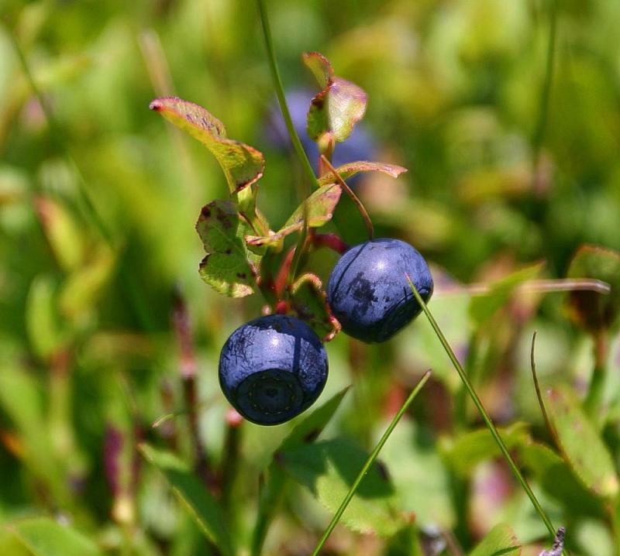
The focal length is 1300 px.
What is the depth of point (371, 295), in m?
0.092
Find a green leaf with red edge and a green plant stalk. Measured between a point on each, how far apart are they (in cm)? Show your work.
Green leaf with red edge: at (214, 140), depth ≈ 9.1 cm
Green plant stalk: at (483, 413), depth ≈ 9.9 cm
Offset across the image ≈ 2.8 cm
Depth offset = 9.9 − 9.1 = 0.8 cm
Total distance = √(offset across the image² + depth offset²) = √(2.8² + 0.8²) = 2.9 cm
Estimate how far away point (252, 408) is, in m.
0.092
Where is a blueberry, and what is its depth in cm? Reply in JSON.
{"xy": [273, 368], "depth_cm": 9.0}
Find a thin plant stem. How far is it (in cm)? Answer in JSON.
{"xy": [534, 287], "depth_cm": 12.1}
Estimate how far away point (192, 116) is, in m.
0.090
